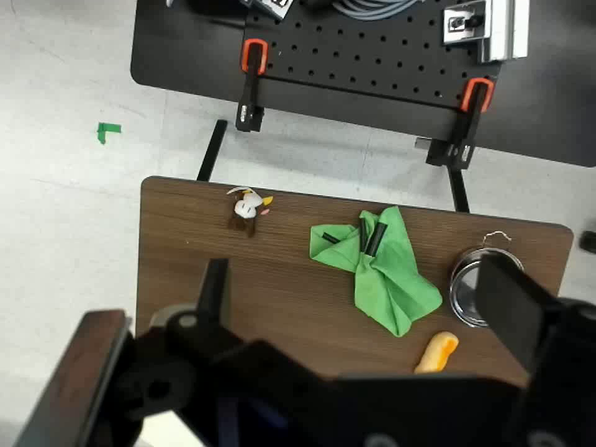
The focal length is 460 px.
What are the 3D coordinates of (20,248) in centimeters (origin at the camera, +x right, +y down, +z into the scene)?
(-91.2, 8.1, 145.9)

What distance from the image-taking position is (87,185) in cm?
139.8

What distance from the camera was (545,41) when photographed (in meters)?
0.585

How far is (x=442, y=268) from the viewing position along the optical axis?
683 millimetres

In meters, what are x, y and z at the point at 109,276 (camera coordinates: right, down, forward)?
(-0.618, 0.174, 1.469)

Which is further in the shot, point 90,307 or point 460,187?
point 90,307

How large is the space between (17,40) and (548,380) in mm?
1602

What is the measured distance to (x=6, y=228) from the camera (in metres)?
1.446

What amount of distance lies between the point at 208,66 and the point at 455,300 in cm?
47.4

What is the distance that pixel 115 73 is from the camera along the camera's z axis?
1316 millimetres

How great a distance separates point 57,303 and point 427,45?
143.1cm

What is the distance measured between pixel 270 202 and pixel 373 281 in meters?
0.189

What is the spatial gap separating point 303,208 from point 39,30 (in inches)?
43.98

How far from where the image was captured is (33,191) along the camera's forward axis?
1.412 meters

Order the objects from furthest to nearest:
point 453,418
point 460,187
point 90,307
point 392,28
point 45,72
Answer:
point 90,307, point 45,72, point 460,187, point 392,28, point 453,418

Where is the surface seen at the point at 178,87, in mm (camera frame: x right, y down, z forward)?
(-161, -183, 607)

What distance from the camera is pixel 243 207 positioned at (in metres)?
0.659

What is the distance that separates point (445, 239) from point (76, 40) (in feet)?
3.929

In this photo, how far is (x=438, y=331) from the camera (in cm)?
70.0

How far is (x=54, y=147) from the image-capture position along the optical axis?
4.510 ft

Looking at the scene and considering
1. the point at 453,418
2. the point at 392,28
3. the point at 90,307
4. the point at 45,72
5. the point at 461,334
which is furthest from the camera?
the point at 90,307

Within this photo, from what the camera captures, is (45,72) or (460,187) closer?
(460,187)

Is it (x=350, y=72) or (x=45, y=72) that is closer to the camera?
(x=350, y=72)
